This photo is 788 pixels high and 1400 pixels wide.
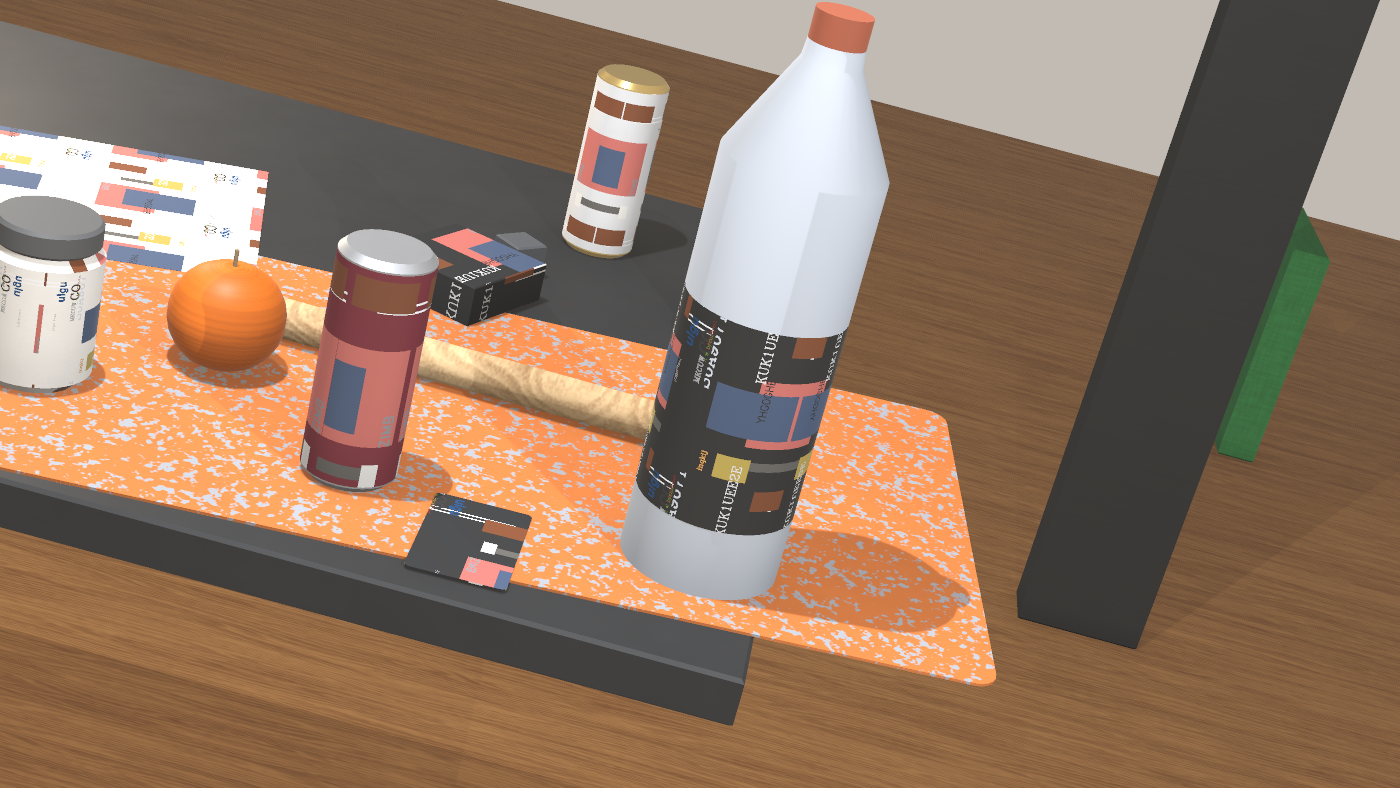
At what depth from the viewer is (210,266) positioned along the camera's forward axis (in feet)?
3.892

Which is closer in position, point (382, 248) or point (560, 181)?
point (382, 248)

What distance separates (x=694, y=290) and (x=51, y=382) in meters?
0.358

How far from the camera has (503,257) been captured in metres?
1.398

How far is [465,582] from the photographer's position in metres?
1.059

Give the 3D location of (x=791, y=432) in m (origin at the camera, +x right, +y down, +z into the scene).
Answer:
(0.047, 0.020, 1.068)

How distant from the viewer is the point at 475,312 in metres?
1.350

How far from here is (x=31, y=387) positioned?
1.121m

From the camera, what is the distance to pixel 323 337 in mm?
1089

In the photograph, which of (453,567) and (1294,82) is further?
(1294,82)

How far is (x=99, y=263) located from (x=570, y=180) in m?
0.600

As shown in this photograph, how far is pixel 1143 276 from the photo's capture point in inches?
114.30

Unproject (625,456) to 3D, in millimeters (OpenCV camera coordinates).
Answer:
(-44, 37, 1231)

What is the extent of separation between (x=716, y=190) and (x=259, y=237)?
0.476m

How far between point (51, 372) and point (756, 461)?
0.386 meters

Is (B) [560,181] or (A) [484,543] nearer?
(A) [484,543]

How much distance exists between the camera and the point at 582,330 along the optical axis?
1389mm

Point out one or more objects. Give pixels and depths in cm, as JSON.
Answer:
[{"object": "jar", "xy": [49, 292], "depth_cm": 110.0}, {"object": "box", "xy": [480, 275], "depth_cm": 136.0}]
